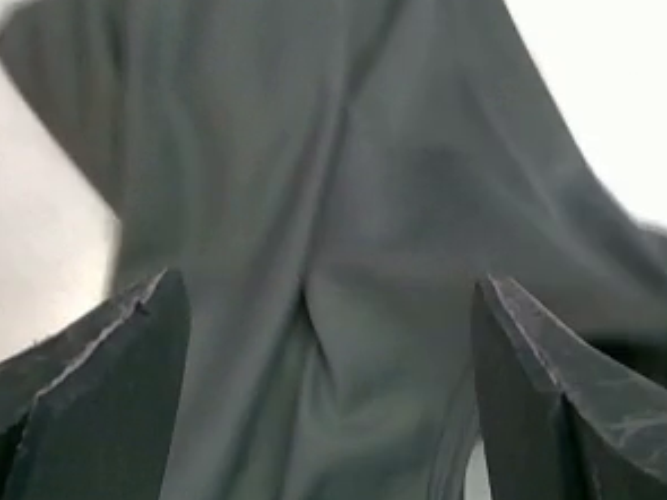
When you look at this picture and think about how far things are from the camera, which would you say is nearer, pixel (272, 12) or pixel (588, 37)? Pixel (272, 12).
Which is at less depth: pixel (172, 218) or pixel (618, 159)? Pixel (172, 218).
How far from the camera would you say pixel (582, 136) is? Roughly is fine. Don't use digits. Forty-three centimetres.
